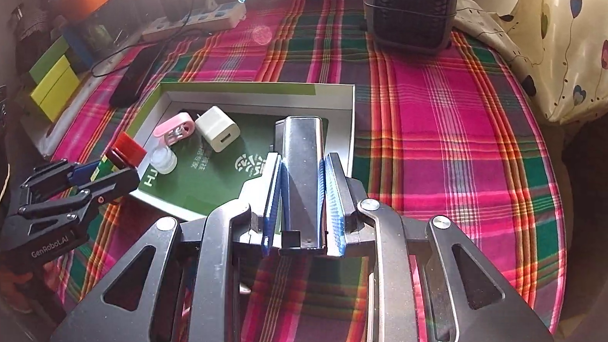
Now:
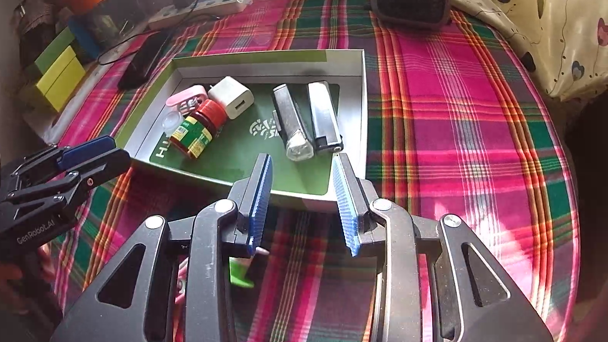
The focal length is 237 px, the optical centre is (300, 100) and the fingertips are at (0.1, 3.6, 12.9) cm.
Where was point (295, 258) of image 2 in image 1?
[276, 295]
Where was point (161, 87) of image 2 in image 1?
[151, 108]
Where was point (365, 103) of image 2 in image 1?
[352, 141]
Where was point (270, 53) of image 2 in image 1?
[257, 84]
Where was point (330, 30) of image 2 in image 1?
[322, 54]
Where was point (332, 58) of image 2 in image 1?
[321, 92]
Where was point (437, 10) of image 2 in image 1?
[436, 34]
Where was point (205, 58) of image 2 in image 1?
[193, 85]
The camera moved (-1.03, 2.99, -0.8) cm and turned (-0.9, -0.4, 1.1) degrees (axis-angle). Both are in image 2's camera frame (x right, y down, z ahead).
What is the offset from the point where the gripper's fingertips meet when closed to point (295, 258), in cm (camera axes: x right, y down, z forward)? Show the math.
In image 1: (276, 295)
Lens distortion: too large to triangulate
Estimated depth ≈ 13.8 cm
Right of the camera ≈ -0.4 cm
Down from the camera ≈ 11.0 cm
Offset = (right, down, depth) - fingertips = (-0.4, 11.0, 13.8) - (0.1, 3.6, 12.9) = (-0.5, 7.4, 0.9) cm
Between the fingers? no
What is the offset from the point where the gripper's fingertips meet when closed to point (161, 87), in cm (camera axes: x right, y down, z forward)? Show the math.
In image 1: (151, 108)
Lens distortion: too large to triangulate
Estimated depth ≈ 25.9 cm
Right of the camera ≈ -17.3 cm
Down from the camera ≈ -1.7 cm
Offset = (right, down, depth) - fingertips = (-17.3, -1.7, 25.9) - (0.1, 3.6, 12.9) = (-17.4, -5.3, 13.0) cm
Between the fingers? no
